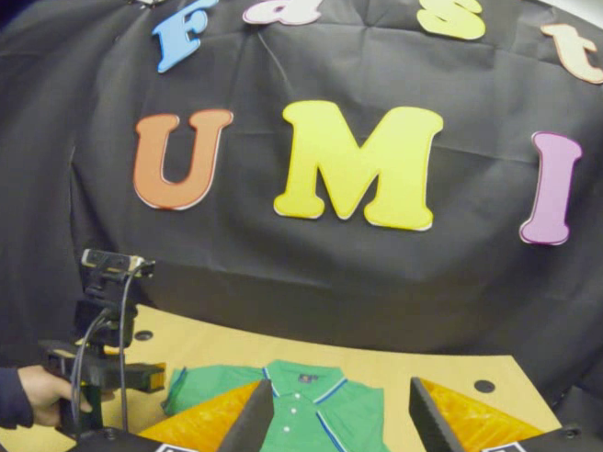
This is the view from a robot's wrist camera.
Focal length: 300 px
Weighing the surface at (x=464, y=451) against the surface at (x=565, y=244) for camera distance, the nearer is the surface at (x=464, y=451).
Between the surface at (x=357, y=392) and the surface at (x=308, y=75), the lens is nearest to the surface at (x=357, y=392).
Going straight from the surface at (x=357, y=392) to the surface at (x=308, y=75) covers 0.842 m.
